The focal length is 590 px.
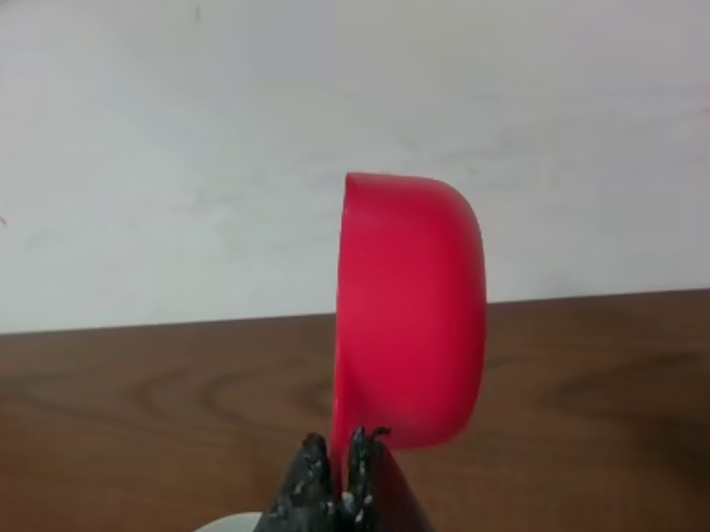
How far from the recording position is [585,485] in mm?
362

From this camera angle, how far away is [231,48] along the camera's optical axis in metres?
0.45

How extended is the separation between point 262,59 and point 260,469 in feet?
1.04

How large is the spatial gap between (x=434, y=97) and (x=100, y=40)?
0.28m

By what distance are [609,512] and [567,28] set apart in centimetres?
29.6

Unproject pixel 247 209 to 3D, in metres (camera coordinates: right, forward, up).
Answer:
(-0.099, 0.539, 0.051)

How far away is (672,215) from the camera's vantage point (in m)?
0.43

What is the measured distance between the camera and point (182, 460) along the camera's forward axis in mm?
489

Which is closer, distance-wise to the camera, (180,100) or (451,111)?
(451,111)

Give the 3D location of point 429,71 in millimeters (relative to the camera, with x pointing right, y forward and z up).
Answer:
(51, 419, 135)

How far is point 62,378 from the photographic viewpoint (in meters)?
0.66

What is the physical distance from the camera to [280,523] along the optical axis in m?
0.07

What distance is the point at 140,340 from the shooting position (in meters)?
0.67

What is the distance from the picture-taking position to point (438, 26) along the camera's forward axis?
1.311 ft

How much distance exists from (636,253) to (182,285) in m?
0.44

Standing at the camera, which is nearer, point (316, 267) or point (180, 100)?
point (180, 100)

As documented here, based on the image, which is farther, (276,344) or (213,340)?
(213,340)

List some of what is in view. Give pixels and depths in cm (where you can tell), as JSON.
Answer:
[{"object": "white wall", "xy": [660, 128], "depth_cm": 40.0}, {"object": "red measuring scoop", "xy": [414, 307]}]
